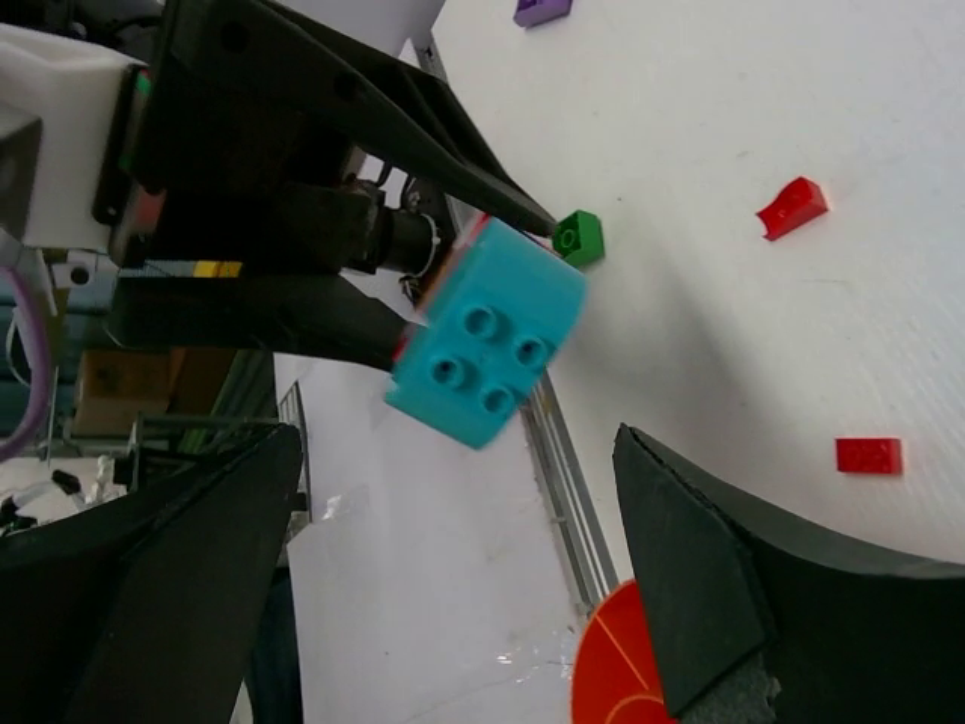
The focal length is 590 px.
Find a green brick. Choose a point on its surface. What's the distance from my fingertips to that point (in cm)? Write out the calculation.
Where the fingertips would meet: pixel (457, 436), depth ≈ 14.9 cm
Green brick: pixel (578, 237), depth ≈ 42.1 cm
Ahead = object depth − fingertip depth = 42.1 − 14.9 = 27.2 cm
Right of the fingertips ≈ 7.4 cm
Down from the fingertips ≈ -11.1 cm
Straight-line distance = √(ahead² + right² + down²) = √(27.2² + 7.4² + (-11.1)²) = 30.3 cm
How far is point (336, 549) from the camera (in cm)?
78.1
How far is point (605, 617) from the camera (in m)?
0.274
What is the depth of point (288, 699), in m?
1.156
